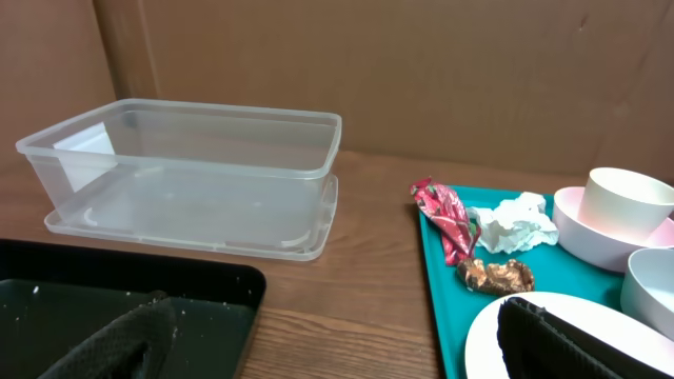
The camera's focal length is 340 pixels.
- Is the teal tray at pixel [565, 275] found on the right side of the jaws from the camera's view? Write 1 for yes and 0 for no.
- 1
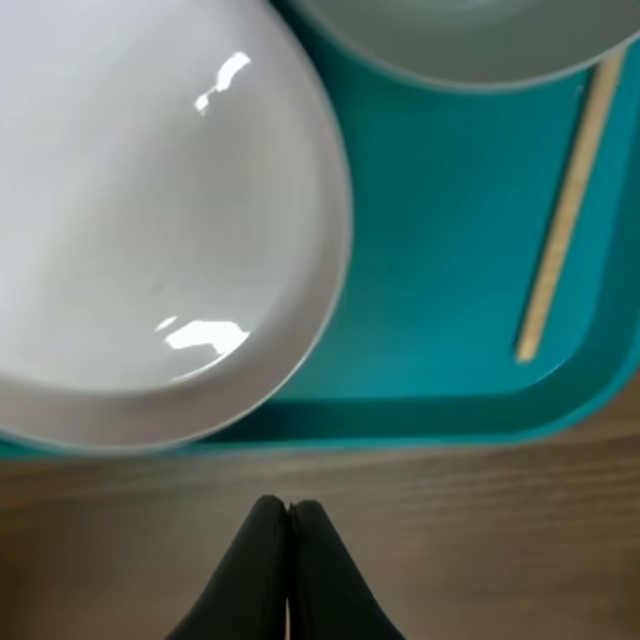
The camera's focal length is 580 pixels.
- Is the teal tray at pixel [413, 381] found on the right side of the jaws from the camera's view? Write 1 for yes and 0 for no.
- 1
